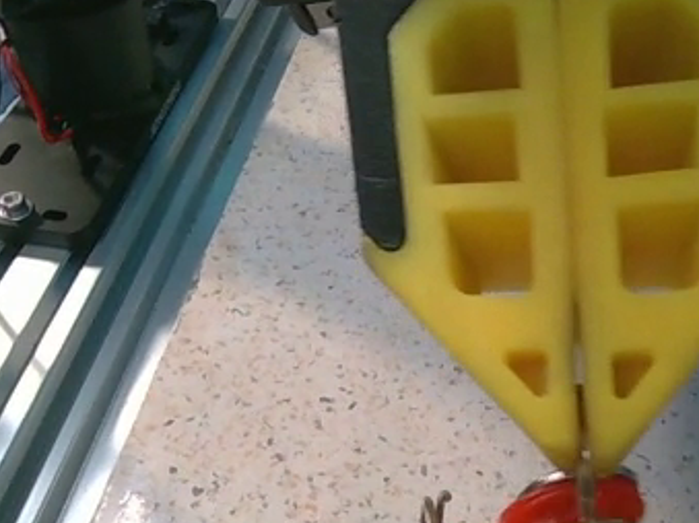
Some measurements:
nearer to lens (point [116, 326] / point [135, 128]) - point [116, 326]
camera-to-point [493, 381] distance - 9.5 centimeters
camera depth of point [236, 478] - 28.6 centimeters
distance from point [236, 478] to point [277, 392] - 3.9 centimeters
which farther point [277, 392] vs point [318, 260] - point [318, 260]
sensor-to-point [427, 293] distance - 9.7 centimeters
